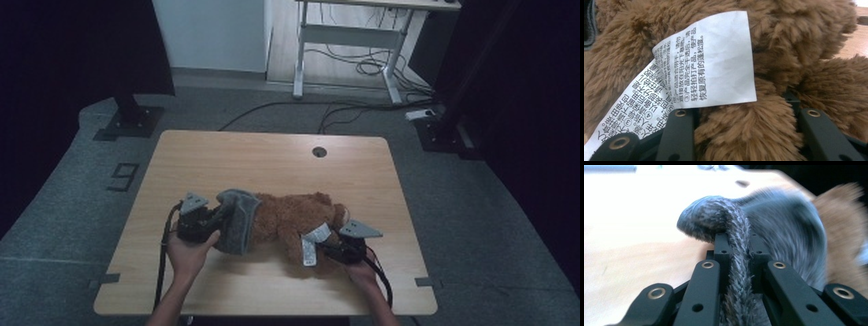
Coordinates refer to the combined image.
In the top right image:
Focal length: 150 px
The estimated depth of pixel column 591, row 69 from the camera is 0.101 metres.
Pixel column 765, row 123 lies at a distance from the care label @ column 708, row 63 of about 0.038 metres.
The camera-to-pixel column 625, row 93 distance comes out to 0.094 metres.
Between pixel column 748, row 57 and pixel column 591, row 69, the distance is 0.109 metres.
